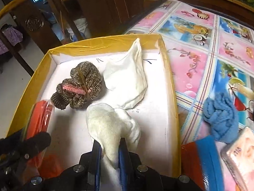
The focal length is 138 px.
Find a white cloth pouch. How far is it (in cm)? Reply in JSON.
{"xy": [128, 81], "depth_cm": 18.0}
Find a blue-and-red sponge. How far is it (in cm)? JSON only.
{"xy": [205, 166], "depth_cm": 11.0}
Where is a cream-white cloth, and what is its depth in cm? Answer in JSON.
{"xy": [109, 126], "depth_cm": 11.1}
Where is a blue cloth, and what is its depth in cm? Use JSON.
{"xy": [220, 120], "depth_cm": 12.2}
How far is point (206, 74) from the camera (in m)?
0.191
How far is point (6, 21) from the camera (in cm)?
273.8
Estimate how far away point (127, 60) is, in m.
0.195
